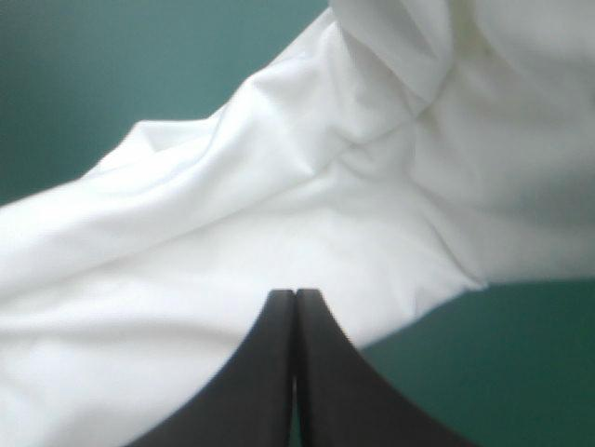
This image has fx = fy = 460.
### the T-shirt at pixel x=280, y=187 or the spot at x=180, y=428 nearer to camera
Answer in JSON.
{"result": "spot at x=180, y=428"}

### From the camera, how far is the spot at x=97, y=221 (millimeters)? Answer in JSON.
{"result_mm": 216}

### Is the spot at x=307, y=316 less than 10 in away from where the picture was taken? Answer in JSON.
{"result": true}

